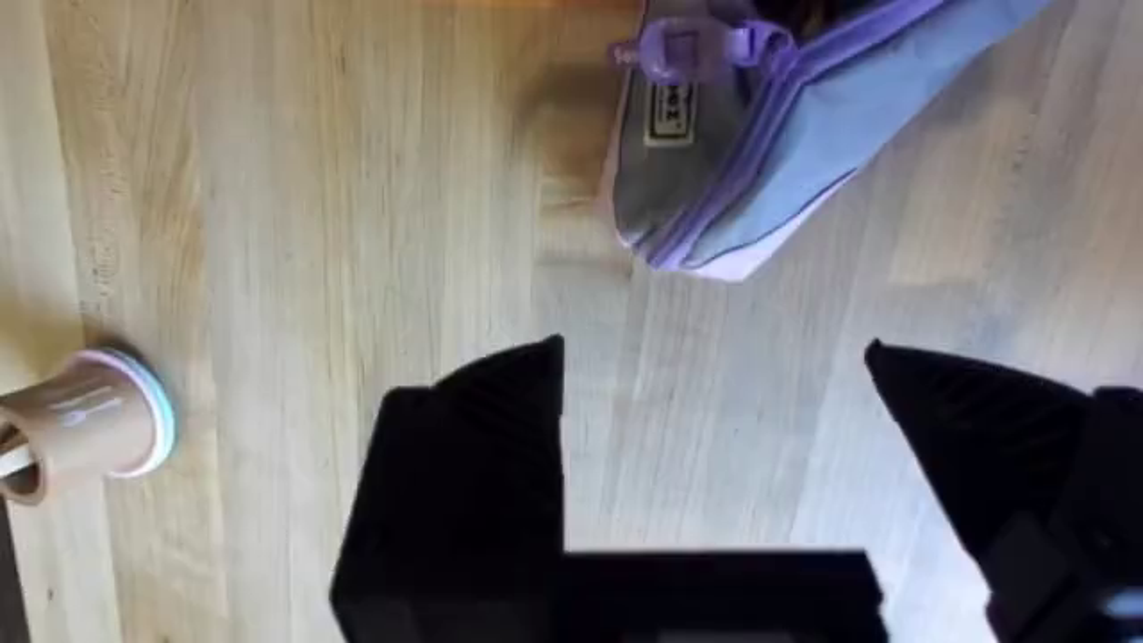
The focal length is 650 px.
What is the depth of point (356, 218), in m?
0.33
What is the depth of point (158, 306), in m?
0.37
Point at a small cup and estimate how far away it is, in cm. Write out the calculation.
Pixel: (90, 415)
Opposite edges: (66, 362), (96, 478)
Span in pixels = √((96 - 66)² + (478 - 362)²) = 120 px
Actual span ≈ 7.0 cm
Depth = focal length × actual span / span in pixels = 650 × 7.0 / 120 = 37.9 cm
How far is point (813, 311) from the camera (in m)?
0.28
